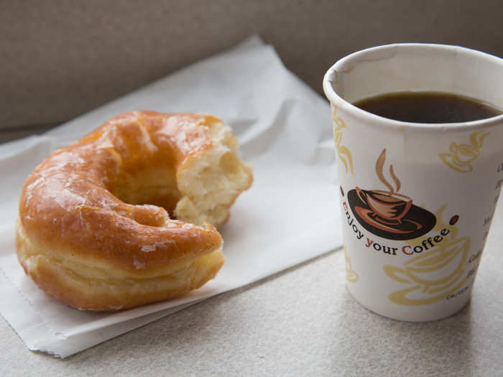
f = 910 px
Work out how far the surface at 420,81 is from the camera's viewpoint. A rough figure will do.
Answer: Somewhere near 33 cm.
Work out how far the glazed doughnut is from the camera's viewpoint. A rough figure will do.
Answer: Somewhere near 34 cm.
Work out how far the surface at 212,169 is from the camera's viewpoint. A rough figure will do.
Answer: Somewhere near 38 cm.
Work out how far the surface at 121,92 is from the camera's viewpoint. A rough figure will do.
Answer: Somewhere near 50 cm.
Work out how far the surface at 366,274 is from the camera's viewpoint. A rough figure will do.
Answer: Somewhere near 33 cm.
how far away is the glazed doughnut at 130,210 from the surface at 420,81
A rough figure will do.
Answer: Around 12 cm, point to point.
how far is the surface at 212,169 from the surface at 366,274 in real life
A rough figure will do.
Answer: ~9 cm
